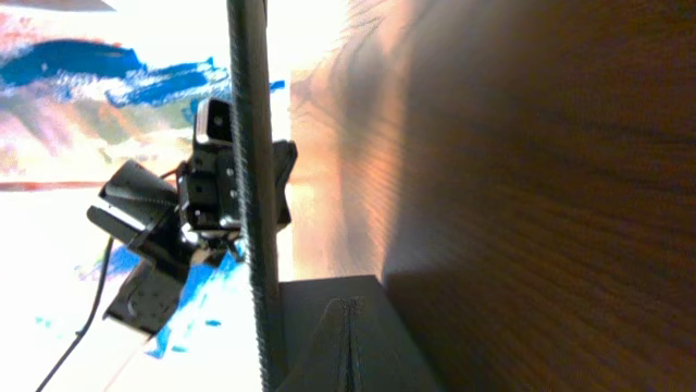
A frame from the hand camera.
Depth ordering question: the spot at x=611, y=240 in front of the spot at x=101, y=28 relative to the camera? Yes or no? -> Yes.
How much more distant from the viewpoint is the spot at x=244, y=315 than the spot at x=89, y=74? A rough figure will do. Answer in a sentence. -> The spot at x=244, y=315 is 331 mm farther back.
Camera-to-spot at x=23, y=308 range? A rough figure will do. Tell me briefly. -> Depth: 1140 mm.
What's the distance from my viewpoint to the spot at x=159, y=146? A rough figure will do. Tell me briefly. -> Approximately 1116 mm.
